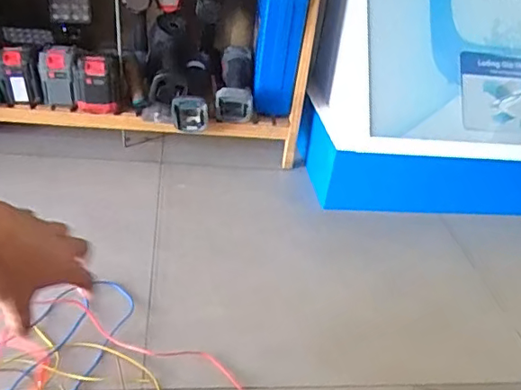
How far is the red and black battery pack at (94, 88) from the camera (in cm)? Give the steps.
Endpoints: (97, 54), (96, 114)
Real size ≈ 11.9 cm
Size in the image = sqrt((97 - 96)^2 + (114 - 54)^2) = 60 px
Focal length ≈ 530 px
Distance = focal length * real size / size in the image = 530 * 11.9 / 60 = 105.1 cm
